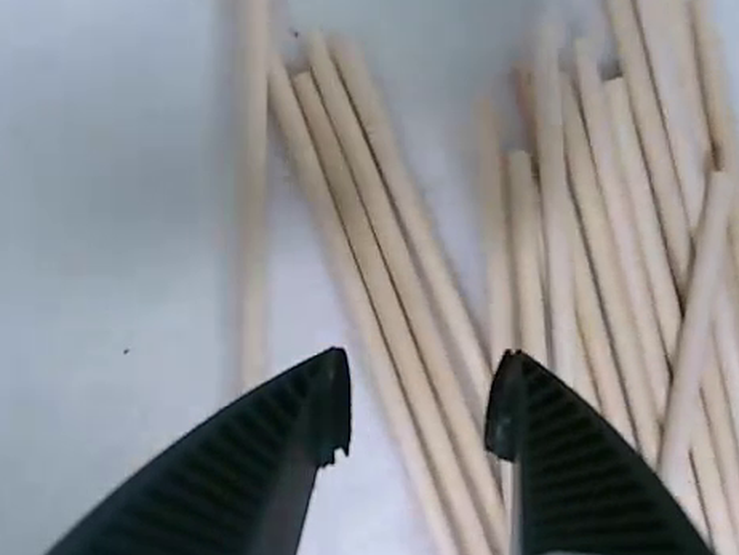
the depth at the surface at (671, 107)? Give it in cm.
16.2 centimeters
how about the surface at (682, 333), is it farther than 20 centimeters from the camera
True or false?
false
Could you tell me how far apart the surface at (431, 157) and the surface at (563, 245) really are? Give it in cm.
3.7 centimeters
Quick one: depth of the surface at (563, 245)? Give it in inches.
6.5 inches
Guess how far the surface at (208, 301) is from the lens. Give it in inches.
6.3 inches
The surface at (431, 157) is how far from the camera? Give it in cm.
16.1 centimeters
